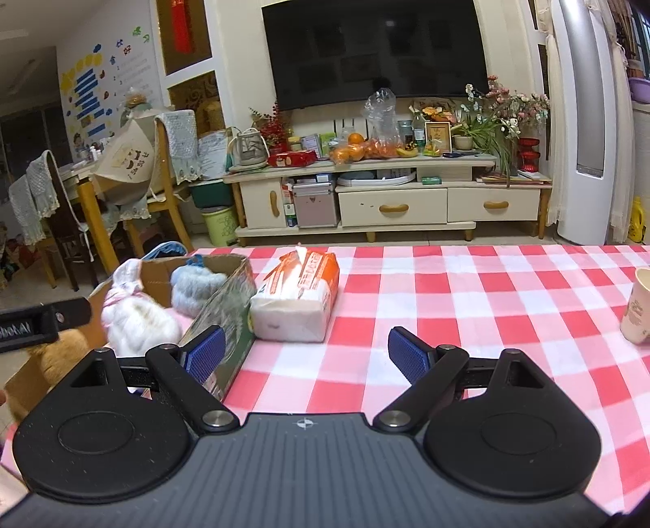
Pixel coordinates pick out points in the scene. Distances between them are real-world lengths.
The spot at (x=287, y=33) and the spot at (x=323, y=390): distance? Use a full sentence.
The distance from the spot at (x=287, y=33) to the spot at (x=323, y=390) is 165.3 cm.

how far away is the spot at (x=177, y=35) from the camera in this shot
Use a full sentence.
The distance from the camera to the spot at (x=177, y=35) comes out to 136.9 cm.

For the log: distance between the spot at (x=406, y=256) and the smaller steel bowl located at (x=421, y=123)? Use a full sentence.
I don't see any smaller steel bowl in this image.

